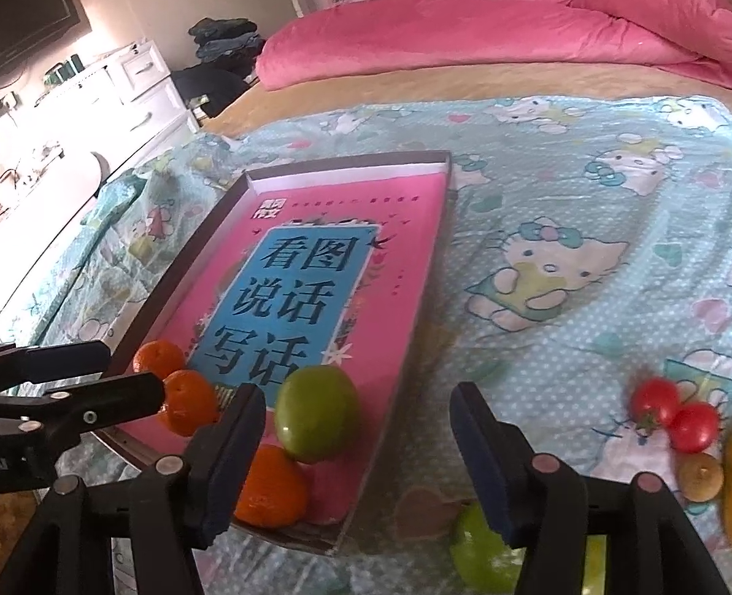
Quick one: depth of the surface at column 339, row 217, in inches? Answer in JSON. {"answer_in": 13.0}
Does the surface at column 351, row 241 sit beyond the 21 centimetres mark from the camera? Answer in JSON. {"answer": true}
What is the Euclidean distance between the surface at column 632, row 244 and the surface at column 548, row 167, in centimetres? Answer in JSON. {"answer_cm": 12.4}
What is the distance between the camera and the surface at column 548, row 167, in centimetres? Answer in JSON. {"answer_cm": 31.8}
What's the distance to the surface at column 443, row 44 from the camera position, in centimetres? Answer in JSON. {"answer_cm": 57.7}
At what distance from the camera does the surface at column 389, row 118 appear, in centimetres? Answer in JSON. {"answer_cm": 45.2}
